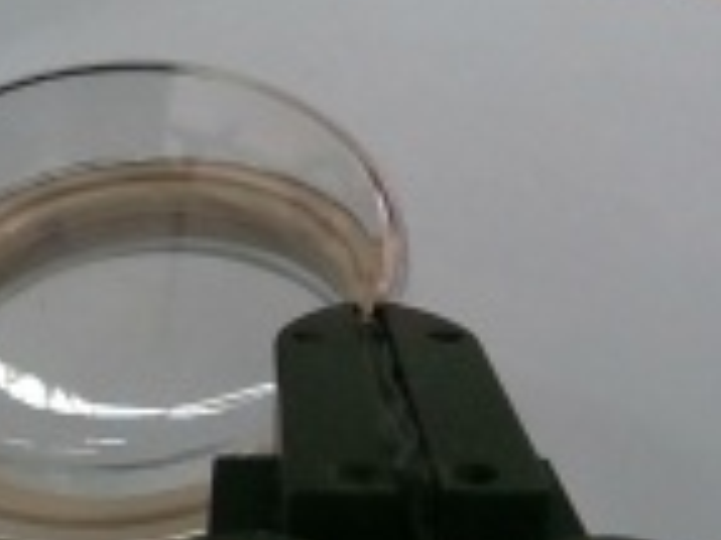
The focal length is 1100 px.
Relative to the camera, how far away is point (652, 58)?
401mm

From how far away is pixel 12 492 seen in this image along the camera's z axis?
0.11 meters

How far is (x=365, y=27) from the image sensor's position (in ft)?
1.39

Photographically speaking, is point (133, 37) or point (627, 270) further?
point (133, 37)

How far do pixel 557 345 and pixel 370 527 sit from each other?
8.33 inches

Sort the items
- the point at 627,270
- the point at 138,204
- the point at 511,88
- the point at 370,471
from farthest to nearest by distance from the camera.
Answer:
the point at 511,88 > the point at 627,270 > the point at 138,204 > the point at 370,471

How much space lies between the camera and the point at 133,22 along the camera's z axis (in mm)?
431

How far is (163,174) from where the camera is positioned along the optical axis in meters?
0.17

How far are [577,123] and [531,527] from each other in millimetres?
302

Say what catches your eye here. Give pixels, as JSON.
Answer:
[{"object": "clear glass jug", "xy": [93, 355]}]

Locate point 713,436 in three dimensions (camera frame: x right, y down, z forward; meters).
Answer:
(0.082, 0.039, 0.260)

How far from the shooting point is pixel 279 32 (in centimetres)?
42.1

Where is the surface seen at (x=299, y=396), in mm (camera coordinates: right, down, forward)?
(-5, 11, 93)

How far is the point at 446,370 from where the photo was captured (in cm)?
9.9

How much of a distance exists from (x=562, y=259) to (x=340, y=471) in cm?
23.8

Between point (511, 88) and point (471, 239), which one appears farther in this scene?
point (511, 88)

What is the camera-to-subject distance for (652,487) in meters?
0.25

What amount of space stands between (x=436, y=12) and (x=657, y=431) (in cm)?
22.4
